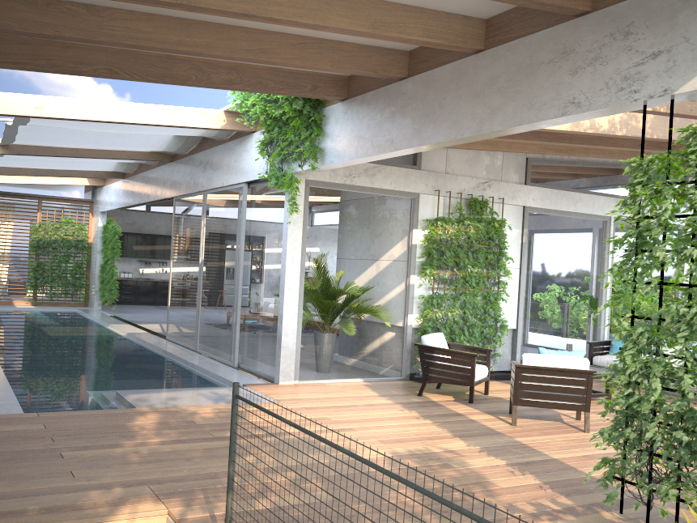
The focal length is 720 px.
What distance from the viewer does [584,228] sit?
11914 mm

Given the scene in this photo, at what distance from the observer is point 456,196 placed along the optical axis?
10497mm

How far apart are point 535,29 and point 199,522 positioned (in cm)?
424

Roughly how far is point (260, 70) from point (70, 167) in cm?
1012

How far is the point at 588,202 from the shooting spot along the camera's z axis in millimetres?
11851

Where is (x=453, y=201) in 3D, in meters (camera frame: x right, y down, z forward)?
(1.54, -0.87, 10.52)

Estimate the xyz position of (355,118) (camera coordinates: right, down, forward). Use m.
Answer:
(0.08, -1.55, 7.80)

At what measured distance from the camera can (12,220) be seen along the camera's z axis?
66.6 feet

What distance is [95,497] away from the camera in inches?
177

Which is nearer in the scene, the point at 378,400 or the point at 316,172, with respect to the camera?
the point at 378,400

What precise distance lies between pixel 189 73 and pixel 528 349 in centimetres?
692

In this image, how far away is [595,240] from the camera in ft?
39.5

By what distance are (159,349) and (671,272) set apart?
30.3 ft

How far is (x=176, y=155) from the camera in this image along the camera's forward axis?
45.1 feet

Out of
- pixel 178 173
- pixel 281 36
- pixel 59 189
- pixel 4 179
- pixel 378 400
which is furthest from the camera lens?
pixel 59 189

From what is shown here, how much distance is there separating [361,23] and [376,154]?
208 centimetres

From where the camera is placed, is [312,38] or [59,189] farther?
[59,189]

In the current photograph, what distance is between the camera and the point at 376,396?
8.71 m

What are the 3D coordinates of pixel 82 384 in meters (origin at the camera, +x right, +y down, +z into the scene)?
(-3.28, 1.52, 8.78)

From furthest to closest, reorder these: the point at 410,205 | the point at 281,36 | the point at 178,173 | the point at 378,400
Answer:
the point at 178,173 > the point at 410,205 > the point at 378,400 > the point at 281,36

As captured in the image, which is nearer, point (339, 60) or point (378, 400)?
point (339, 60)

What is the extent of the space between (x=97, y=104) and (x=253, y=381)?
13.5ft

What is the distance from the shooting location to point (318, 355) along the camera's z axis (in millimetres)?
9489
